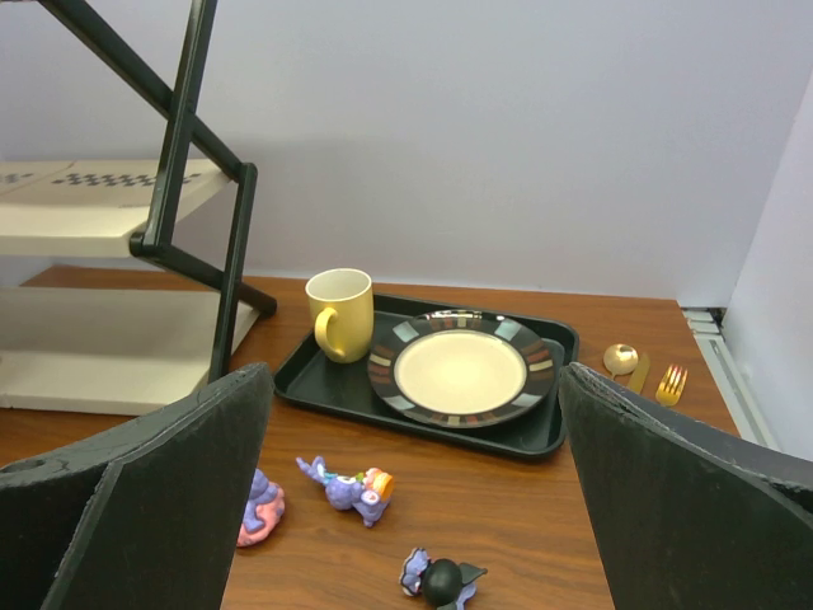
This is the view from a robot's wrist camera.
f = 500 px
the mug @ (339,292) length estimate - 118 mm
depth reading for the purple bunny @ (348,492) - 445 mm
